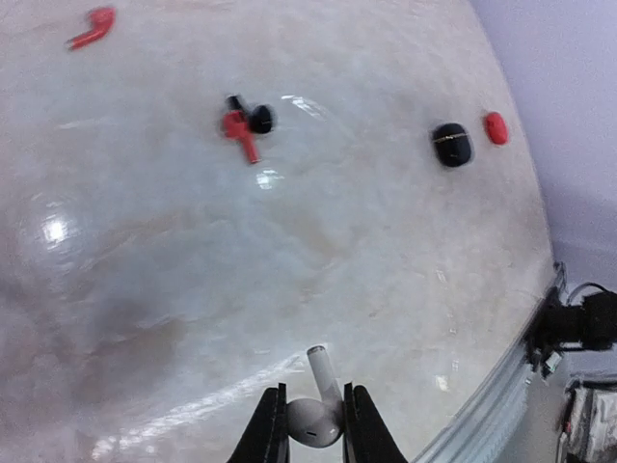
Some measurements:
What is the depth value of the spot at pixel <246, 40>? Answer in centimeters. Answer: 20.1 centimeters
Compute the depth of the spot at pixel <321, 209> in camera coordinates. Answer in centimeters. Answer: 21.6 centimeters
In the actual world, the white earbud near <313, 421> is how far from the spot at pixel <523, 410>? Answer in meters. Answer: 0.484 meters
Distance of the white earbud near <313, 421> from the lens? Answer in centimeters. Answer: 8.4 centimeters
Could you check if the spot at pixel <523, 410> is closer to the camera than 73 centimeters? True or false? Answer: True
